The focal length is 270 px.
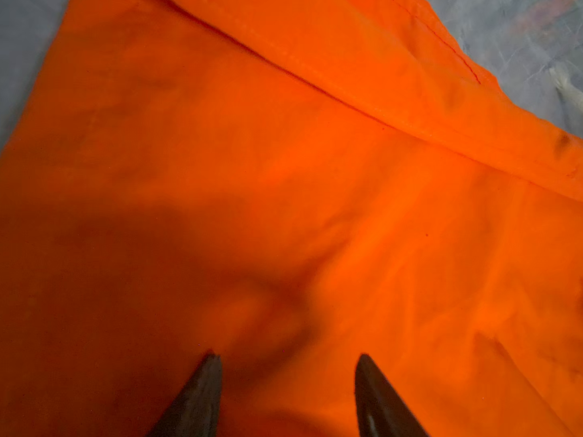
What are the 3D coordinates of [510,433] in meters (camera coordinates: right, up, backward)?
(0.109, -0.100, -0.135)

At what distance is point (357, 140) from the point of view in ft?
0.414

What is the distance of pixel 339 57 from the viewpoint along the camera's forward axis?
0.117 meters

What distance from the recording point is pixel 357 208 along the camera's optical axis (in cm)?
11.9

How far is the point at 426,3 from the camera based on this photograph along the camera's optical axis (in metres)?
0.181

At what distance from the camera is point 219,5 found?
10.2cm

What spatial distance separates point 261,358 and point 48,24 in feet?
0.435

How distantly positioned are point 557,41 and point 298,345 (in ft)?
1.357

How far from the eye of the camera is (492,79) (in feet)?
0.694

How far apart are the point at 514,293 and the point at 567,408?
77 millimetres

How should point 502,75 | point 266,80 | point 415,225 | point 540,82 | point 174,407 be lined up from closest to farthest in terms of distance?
point 174,407, point 266,80, point 415,225, point 502,75, point 540,82

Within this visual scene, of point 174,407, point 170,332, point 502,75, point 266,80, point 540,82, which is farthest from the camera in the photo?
point 540,82

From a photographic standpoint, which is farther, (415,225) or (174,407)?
(415,225)

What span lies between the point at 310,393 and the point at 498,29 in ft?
1.019

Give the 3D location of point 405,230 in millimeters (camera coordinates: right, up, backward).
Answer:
(55, -5, -130)

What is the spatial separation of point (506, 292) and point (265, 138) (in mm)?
154

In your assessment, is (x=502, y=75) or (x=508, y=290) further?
(x=502, y=75)

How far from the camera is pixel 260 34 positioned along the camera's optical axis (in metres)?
0.107

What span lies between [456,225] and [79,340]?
168mm

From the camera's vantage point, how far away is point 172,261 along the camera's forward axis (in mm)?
93

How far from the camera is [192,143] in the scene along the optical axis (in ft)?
0.324

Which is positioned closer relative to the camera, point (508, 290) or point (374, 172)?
point (374, 172)

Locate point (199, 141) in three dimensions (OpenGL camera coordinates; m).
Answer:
(-0.034, 0.027, -0.100)
